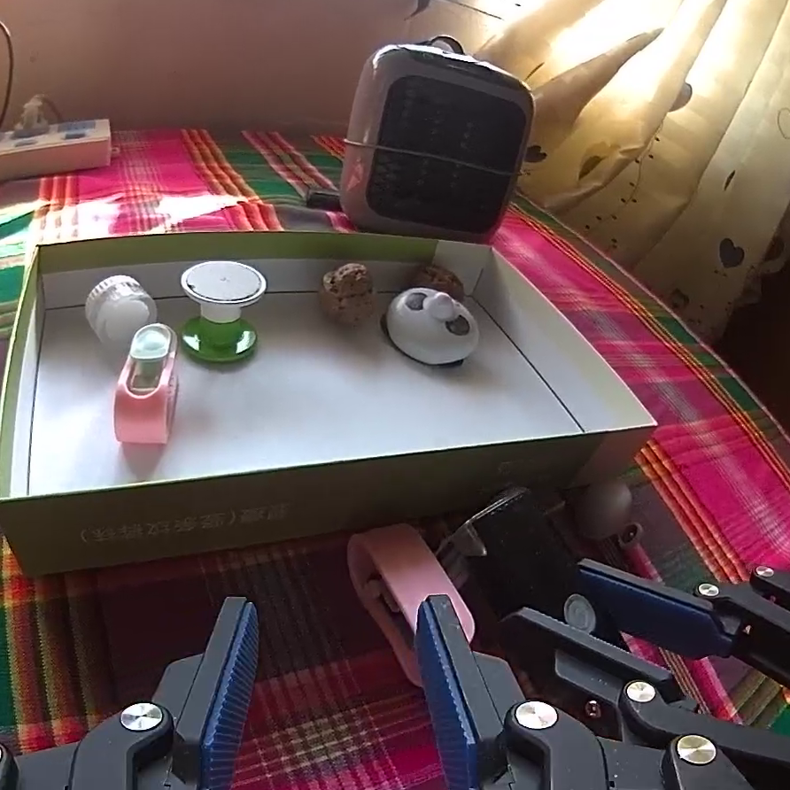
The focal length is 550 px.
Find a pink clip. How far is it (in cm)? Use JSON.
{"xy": [406, 580], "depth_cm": 14.6}
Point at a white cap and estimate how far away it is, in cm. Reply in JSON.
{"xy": [119, 305], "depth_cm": 19.6}
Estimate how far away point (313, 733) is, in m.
0.134
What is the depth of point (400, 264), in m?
0.272
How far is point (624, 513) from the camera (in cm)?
18.4
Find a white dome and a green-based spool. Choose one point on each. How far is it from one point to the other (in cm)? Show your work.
White dome: at (430, 323), depth ~ 24.2 cm
Green-based spool: at (222, 310), depth ~ 20.4 cm
Difference across the image ~ 8.8 cm
Depth difference = 24.2 - 20.4 = 3.8 cm
Distance = sqrt(difference across the image**2 + depth difference**2) = sqrt(8.8**2 + 3.8**2) = 9.6 cm
